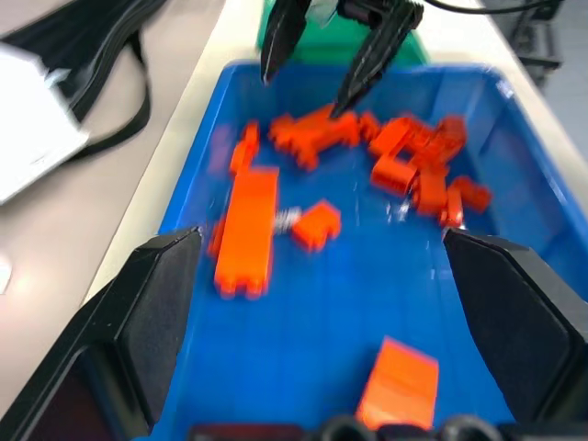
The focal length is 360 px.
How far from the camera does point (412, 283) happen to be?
0.228 m

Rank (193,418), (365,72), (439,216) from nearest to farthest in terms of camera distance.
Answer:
(193,418) → (365,72) → (439,216)

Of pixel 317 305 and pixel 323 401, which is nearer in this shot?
pixel 323 401

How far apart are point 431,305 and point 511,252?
0.155 metres

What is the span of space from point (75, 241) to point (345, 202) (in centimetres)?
19.9

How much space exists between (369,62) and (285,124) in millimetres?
116

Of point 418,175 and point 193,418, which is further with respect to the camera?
point 418,175

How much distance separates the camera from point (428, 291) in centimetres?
22.5

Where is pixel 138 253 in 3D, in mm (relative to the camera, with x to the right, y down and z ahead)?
(-34, 7, 78)

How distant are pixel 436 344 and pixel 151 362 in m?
0.177

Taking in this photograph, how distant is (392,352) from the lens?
0.182 m

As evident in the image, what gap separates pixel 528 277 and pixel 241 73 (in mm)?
288

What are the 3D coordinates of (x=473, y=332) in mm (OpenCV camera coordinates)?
(43, 26, 85)

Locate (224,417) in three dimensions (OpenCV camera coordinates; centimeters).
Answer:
(-3.5, 9.9, 18.3)

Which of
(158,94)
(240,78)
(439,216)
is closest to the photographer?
(439,216)

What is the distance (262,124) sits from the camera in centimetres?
33.1

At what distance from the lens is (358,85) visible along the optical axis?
0.208 meters

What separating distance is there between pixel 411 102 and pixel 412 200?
4.00 inches

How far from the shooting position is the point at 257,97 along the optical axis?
31.9cm

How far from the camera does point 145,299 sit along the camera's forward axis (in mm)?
67

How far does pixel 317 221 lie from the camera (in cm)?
24.3

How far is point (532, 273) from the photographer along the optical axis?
7.0cm

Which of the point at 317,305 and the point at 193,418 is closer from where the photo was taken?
the point at 193,418
